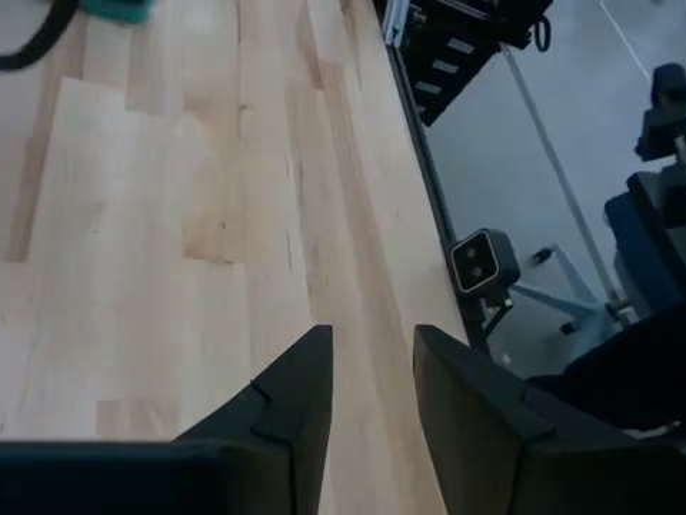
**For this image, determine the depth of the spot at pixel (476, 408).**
The distance from the camera to the spot at pixel (476, 408) is 2.8 inches.

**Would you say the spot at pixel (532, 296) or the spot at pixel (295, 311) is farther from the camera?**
Given the spot at pixel (532, 296) and the spot at pixel (295, 311), the farther one from the lens is the spot at pixel (532, 296).

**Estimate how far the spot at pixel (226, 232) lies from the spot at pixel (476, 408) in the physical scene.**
The direct distance between the spot at pixel (476, 408) and the spot at pixel (226, 232) works out to 11.3 inches.

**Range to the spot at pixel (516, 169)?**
Measured from the camera, the spot at pixel (516, 169) is 87.1 inches away.

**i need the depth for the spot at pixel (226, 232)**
The image puts the spot at pixel (226, 232) at a depth of 13.1 inches.

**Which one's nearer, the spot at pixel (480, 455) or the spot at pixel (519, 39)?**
Between the spot at pixel (480, 455) and the spot at pixel (519, 39), the one more in the foreground is the spot at pixel (480, 455).

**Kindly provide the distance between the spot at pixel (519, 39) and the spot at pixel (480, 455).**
The spot at pixel (519, 39) and the spot at pixel (480, 455) sit about 30.9 inches from each other.

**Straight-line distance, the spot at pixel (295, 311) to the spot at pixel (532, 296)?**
The spot at pixel (532, 296) lies at a distance from the spot at pixel (295, 311) of about 61.1 inches.

